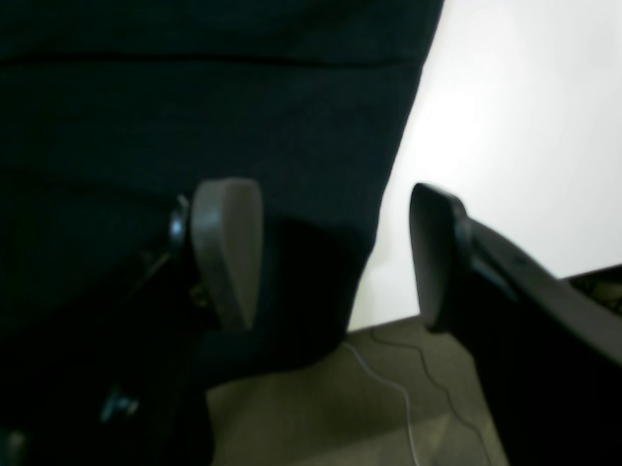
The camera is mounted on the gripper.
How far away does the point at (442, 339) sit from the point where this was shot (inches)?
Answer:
38.0 inches, roughly.
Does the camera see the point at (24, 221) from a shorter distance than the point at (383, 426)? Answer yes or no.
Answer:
Yes
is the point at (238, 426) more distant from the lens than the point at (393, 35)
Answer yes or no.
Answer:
Yes
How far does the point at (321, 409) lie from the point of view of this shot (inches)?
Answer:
It's about 35.3 inches away.
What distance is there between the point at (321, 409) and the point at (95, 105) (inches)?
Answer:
That's roughly 35.5 inches.
